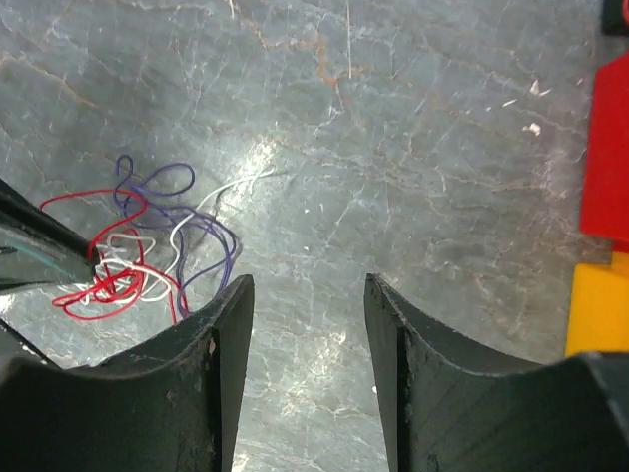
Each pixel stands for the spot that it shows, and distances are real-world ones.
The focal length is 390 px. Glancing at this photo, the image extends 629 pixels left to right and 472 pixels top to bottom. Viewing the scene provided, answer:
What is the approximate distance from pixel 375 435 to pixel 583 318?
0.517 ft

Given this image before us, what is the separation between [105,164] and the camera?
0.281 metres

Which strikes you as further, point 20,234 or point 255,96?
point 255,96

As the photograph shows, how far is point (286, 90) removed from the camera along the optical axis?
0.262 m

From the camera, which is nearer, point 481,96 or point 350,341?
point 481,96

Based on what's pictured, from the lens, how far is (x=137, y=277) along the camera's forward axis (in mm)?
285

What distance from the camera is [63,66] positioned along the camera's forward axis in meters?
0.277

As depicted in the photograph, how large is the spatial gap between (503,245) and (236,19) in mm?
233

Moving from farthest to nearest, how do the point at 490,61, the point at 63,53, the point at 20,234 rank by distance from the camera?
the point at 63,53 > the point at 490,61 > the point at 20,234

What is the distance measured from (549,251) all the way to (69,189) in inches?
13.36

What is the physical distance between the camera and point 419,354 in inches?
3.10

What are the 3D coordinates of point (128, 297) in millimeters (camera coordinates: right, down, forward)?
(-138, 46, 288)

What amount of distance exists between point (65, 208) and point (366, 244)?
224mm

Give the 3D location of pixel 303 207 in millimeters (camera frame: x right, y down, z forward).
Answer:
(-8, -20, 268)

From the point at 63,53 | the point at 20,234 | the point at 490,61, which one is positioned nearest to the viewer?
the point at 20,234

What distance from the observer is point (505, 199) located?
0.252 metres

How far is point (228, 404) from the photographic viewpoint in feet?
0.338

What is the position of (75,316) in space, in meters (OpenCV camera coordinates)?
(-0.183, 0.062, 0.296)

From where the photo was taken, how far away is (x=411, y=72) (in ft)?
0.825

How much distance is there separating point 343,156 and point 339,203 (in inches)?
1.24

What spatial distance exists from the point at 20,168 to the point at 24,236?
143mm

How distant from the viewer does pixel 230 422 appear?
106mm

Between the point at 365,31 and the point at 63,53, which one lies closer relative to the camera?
the point at 365,31
